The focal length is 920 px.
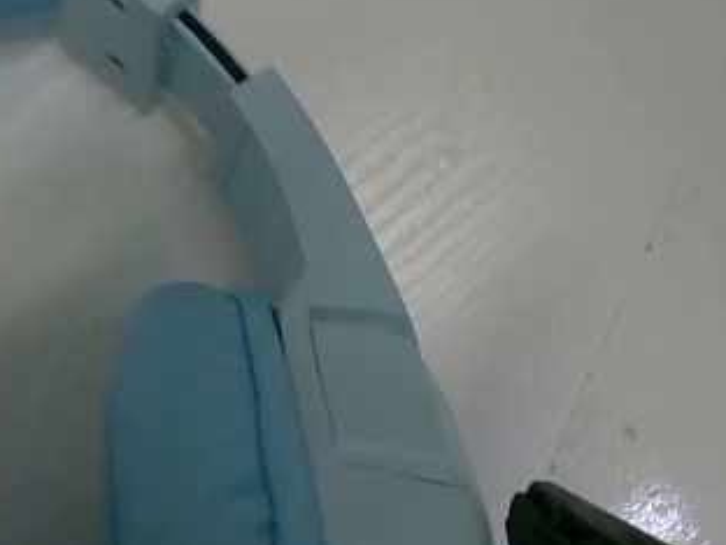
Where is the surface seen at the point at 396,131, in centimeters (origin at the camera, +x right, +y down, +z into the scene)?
(0.6, -2.7, 18.7)

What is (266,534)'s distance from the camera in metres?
0.10

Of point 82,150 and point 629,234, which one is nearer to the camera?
point 82,150

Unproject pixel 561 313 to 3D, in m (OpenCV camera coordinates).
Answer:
(0.040, 0.009, 0.193)

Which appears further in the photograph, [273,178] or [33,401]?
[33,401]

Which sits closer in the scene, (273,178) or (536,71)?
(273,178)

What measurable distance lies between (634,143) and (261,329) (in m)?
0.10

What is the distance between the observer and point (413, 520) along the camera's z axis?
10.7cm

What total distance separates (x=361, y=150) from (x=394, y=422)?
0.267 ft

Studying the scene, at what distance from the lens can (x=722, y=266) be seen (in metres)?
0.20

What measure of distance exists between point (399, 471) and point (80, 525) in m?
0.09

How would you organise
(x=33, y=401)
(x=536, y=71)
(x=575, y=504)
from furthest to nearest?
(x=536, y=71), (x=33, y=401), (x=575, y=504)

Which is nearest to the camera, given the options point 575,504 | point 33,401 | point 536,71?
point 575,504

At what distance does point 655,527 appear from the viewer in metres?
0.20

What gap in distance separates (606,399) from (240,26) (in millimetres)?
105

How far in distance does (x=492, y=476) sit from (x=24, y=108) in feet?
0.39

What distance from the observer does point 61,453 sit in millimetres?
172

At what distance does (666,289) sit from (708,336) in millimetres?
13

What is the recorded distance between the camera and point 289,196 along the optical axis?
0.14m

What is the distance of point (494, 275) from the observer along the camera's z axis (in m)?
0.19

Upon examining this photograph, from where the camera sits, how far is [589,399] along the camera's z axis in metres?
0.19

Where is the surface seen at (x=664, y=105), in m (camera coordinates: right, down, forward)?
(0.060, -0.033, 0.198)

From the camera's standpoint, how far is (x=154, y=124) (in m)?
0.18
